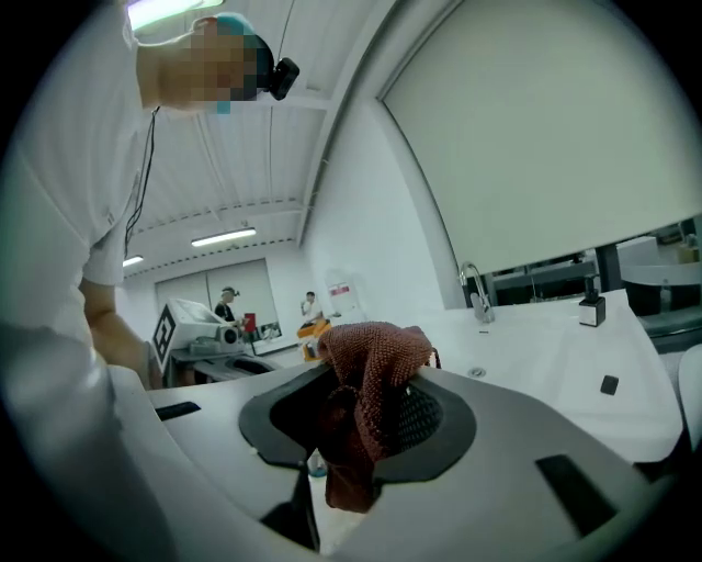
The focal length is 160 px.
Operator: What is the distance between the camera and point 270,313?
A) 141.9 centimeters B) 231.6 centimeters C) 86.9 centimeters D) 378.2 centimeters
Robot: D
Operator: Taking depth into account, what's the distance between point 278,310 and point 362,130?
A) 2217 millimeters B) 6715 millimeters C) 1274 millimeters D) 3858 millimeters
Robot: D
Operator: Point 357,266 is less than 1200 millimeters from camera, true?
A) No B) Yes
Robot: A
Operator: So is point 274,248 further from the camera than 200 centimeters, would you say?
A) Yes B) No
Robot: A
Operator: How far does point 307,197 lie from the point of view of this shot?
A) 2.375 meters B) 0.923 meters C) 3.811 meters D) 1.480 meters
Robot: A
